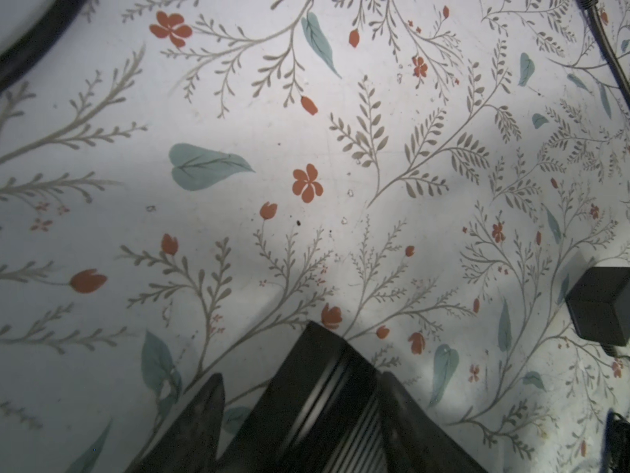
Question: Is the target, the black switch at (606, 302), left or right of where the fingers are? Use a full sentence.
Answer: Horizontally, the black switch at (606, 302) is offset from the gripper to the right.

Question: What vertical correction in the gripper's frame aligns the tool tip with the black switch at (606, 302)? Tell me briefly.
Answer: Move 1.3 inches down.

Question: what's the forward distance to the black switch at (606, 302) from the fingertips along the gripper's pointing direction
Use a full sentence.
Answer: Projected onto the approach axis, the distance from the fingertips to the black switch at (606, 302) comes to 3.2 inches.

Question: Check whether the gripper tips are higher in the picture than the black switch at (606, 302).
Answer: No.

